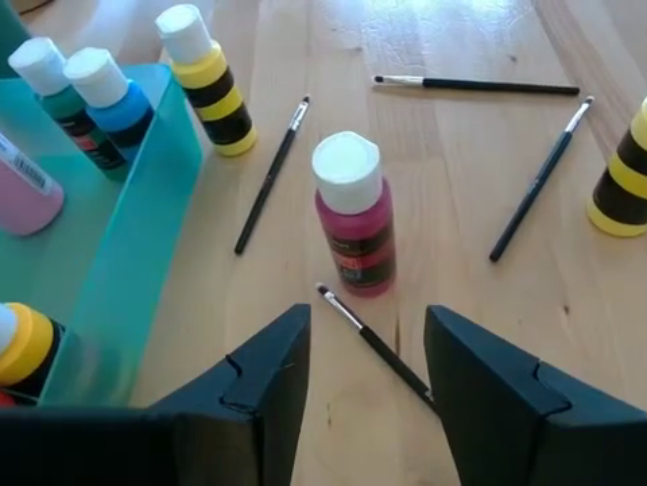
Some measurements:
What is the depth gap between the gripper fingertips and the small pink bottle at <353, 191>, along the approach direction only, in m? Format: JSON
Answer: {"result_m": 0.070}
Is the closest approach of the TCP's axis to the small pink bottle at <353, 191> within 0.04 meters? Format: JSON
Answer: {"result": true}
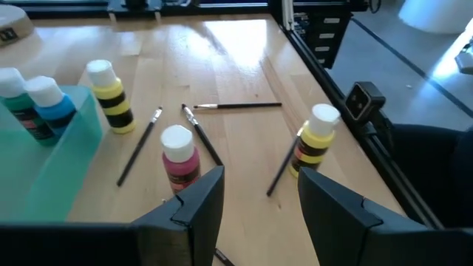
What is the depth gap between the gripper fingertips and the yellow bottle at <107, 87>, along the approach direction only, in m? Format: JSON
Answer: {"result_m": 0.188}
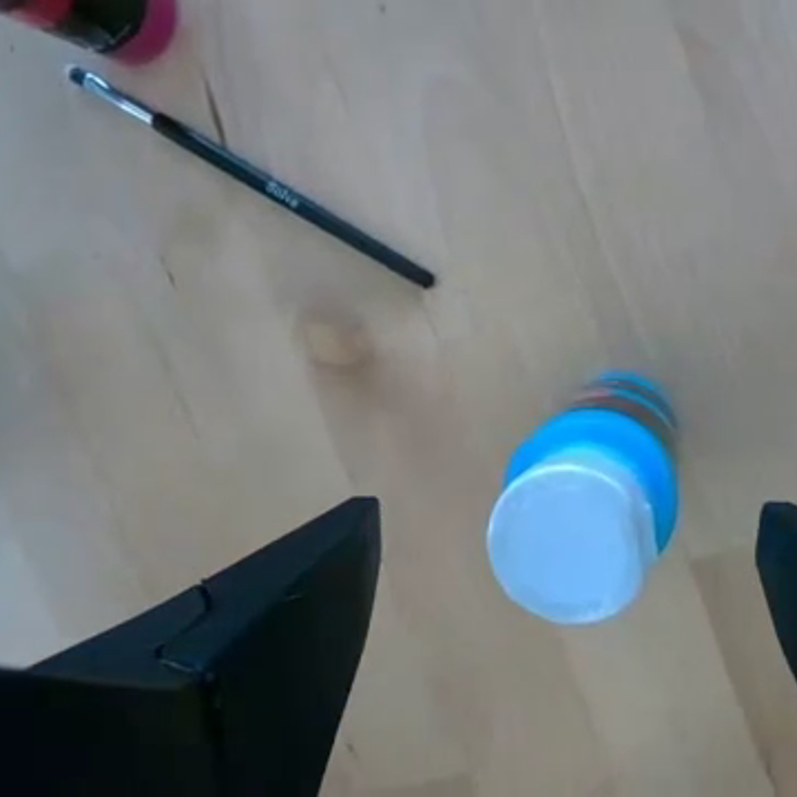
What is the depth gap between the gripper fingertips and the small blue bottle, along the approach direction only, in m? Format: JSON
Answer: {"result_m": 0.006}
